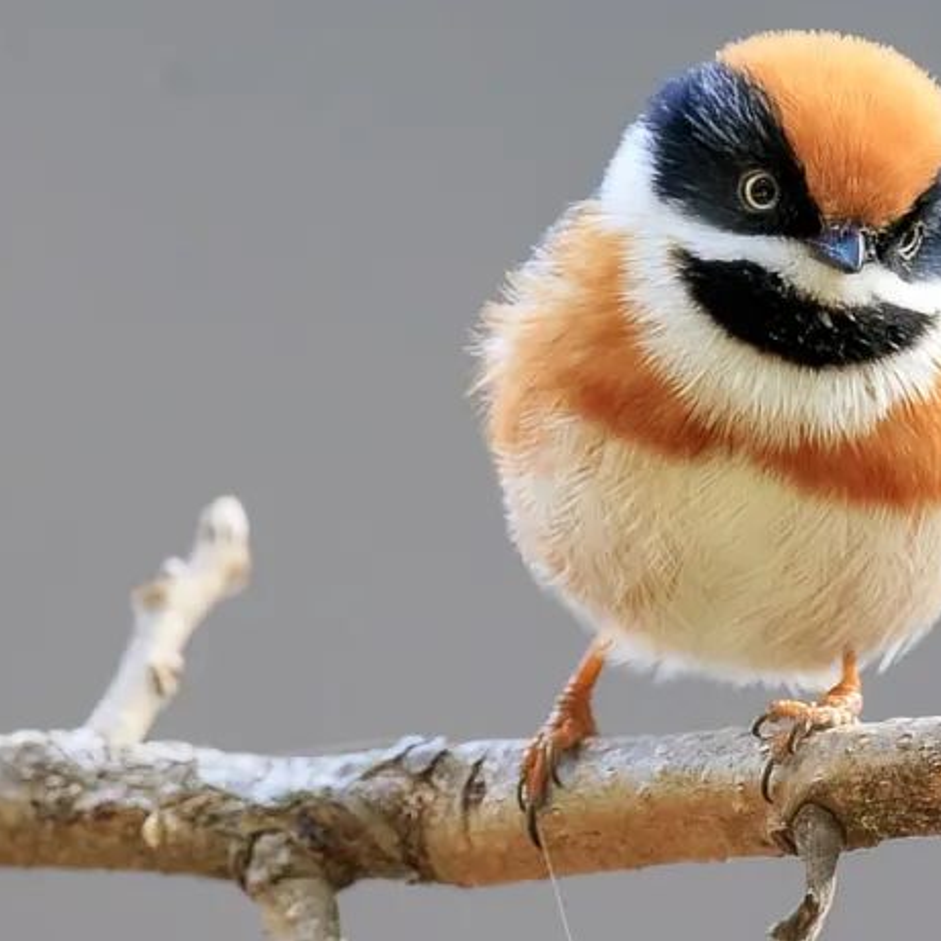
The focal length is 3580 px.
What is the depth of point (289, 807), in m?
0.30
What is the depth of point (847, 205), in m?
0.30
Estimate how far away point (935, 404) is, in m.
0.32
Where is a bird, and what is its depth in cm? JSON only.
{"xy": [762, 389], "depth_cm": 31.1}
